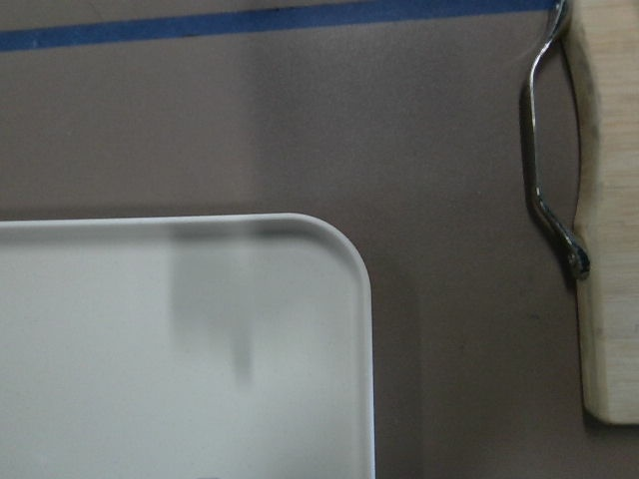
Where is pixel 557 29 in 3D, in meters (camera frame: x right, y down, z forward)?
(0.100, -0.088, 0.193)

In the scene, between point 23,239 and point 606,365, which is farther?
point 23,239

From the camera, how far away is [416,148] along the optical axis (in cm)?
20.5

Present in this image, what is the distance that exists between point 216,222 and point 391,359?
0.330 ft

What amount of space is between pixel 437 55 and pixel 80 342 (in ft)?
0.692

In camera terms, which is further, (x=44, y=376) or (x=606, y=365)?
(x=44, y=376)

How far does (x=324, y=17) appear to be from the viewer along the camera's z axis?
210mm

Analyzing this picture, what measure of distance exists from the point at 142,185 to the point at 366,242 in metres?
0.108

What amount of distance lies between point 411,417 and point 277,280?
85 mm

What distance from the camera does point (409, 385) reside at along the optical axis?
20.4 centimetres

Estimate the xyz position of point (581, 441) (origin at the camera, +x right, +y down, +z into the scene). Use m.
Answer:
(0.112, 0.087, 0.197)

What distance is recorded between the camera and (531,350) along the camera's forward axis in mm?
200

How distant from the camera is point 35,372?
0.219m

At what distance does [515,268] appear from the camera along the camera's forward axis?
201 mm

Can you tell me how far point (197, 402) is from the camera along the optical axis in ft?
0.694

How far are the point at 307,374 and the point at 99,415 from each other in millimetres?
100

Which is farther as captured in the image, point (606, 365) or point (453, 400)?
point (453, 400)

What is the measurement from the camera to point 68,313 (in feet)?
0.716

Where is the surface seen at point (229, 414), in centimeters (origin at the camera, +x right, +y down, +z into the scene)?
(-4.2, 8.0, 21.0)

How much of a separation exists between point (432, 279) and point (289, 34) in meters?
0.129

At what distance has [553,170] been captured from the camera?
19.9 cm
